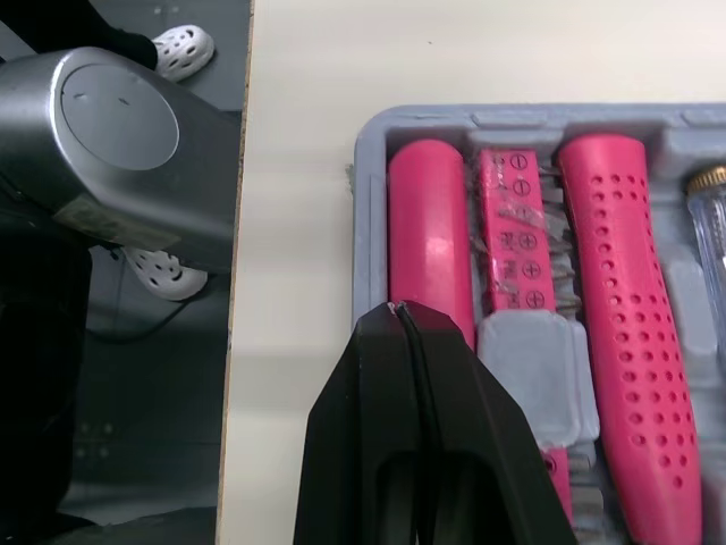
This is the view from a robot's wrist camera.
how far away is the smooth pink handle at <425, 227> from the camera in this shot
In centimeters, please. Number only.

11.4

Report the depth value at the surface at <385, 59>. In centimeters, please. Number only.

14.6

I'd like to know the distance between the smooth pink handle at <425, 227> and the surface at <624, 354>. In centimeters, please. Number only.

5.7

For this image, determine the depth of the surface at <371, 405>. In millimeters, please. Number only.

61

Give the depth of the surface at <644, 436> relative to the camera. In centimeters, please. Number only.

10.0

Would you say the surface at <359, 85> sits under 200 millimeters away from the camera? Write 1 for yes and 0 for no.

1

